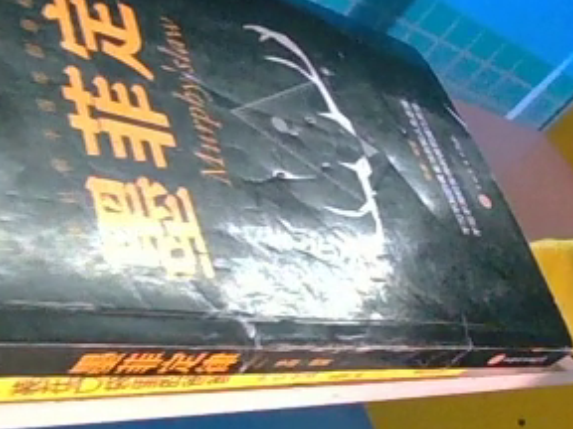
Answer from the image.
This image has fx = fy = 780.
Question: what depth is the point at <140, 120> at
Answer: 190 millimetres.

Question: Which is nearer to us in this shot, the point at <16, 275> or the point at <243, 195>?
Answer: The point at <16, 275>.

Question: What's the camera-distance offset of the point at <273, 426> beyond the point at <64, 80>?
Answer: 403 millimetres.

